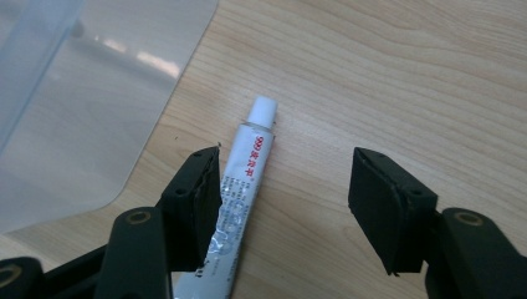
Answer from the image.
[request] Guess how far the small white tube is from the lens.
(A) 25 cm (B) 15 cm
[reply] B
[request] Give me the direct distance from the white cap at (262,113) to the small white tube at (205,283).
(A) 3 cm (B) 10 cm (C) 5 cm (D) 18 cm
[reply] B
[request] The white cap less wide than 3 cm?
(A) No (B) Yes
[reply] B
